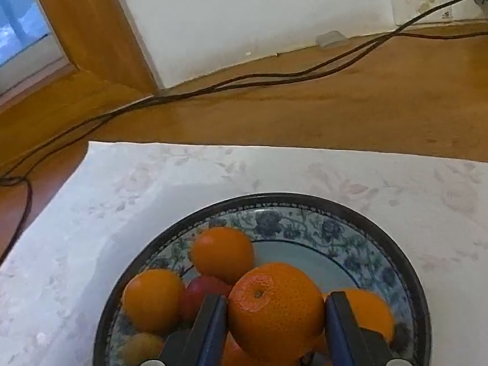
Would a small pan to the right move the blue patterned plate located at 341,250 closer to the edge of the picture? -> No
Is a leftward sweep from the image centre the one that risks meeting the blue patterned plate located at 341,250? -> No
